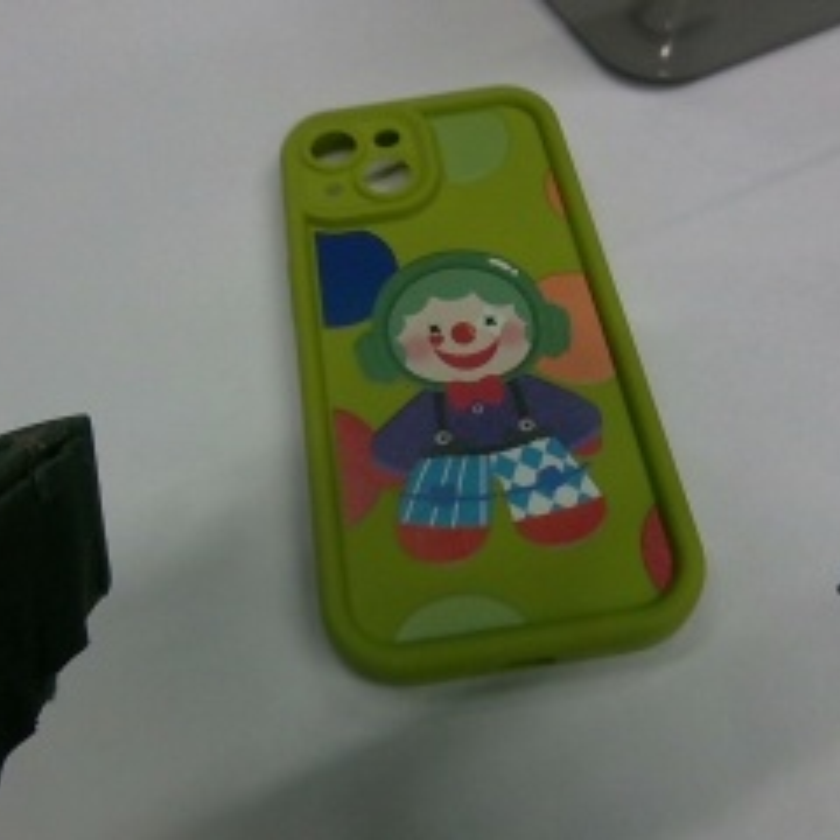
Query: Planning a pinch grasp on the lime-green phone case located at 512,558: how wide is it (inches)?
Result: ~2.9 inches.
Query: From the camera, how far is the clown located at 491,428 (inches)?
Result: ~6.5 inches.
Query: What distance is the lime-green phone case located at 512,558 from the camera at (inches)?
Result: ~5.9 inches.
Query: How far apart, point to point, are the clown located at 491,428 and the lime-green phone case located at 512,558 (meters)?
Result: ~0.029 meters.
